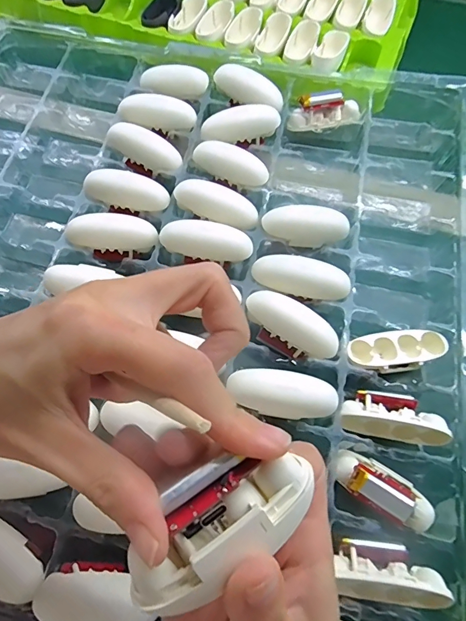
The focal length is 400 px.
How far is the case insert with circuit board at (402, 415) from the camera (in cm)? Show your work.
Opposite edges: (339, 412), (451, 431)
Real size: about 7.2 cm
Size in pixels = sqrt((451 - 339)^2 + (431 - 412)^2) = 114 px
Depth = focal length * real size / size in pixels = 400 * 7.2 / 114 = 25.3 cm
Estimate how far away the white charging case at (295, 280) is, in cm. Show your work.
Opposite edges: (253, 264), (351, 289)
Real size: about 7.1 cm
Size in pixels = sqrt((351 - 253)^2 + (289 - 264)^2) = 101 px
Depth = focal length * real size / size in pixels = 400 * 7.1 / 101 = 28.1 cm
